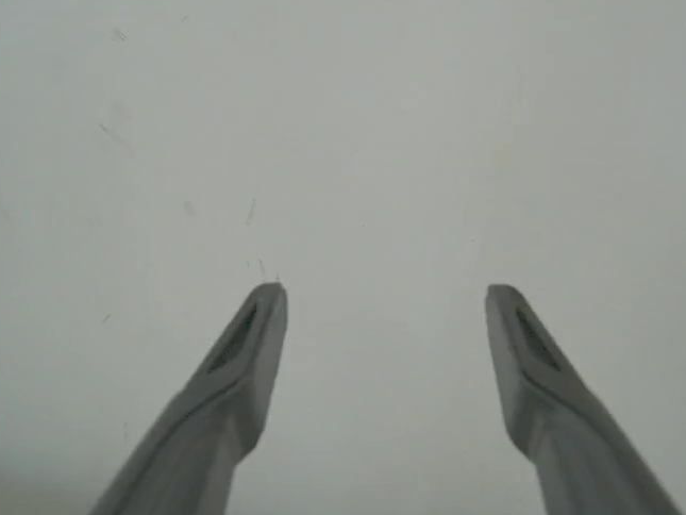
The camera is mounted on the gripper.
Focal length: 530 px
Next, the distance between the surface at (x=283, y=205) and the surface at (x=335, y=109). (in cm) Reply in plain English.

Somewhere around 10.3 centimeters.

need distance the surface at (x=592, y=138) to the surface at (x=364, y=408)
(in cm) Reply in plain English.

approx 34.2 centimeters

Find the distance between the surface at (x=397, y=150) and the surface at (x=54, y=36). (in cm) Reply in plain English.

Straight line: 33.7 centimeters.

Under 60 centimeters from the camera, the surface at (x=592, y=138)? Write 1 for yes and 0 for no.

1

